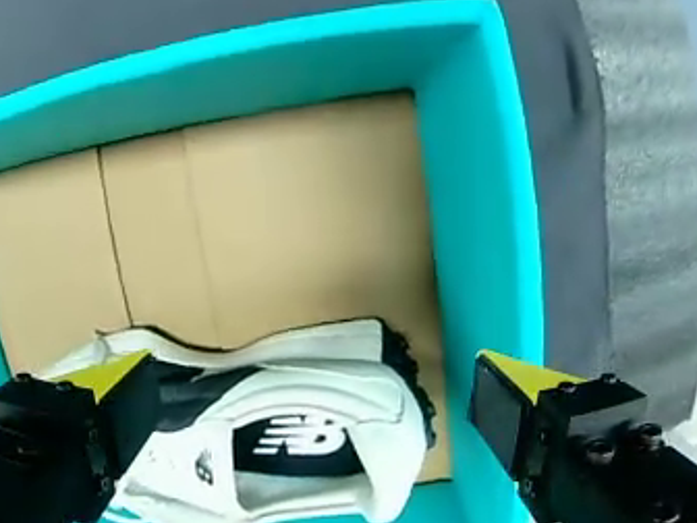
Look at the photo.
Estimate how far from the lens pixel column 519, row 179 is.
That's 130 millimetres.
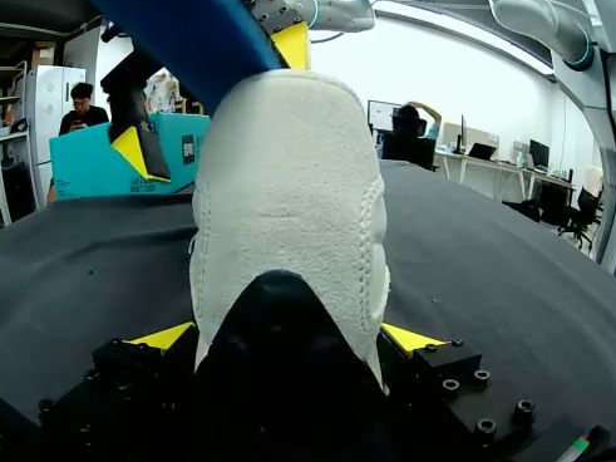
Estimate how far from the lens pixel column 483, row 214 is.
That's 378 millimetres.
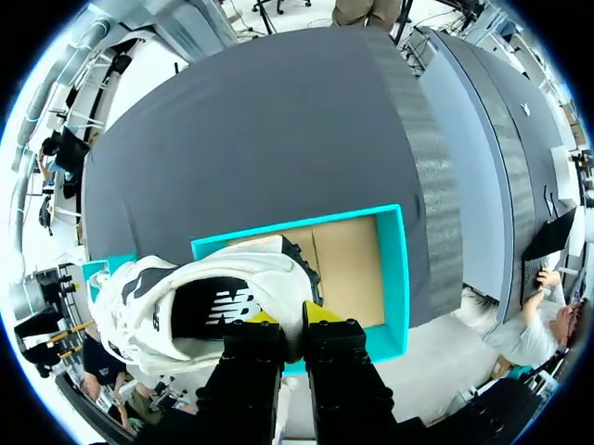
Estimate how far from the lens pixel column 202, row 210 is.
That's 476 millimetres.
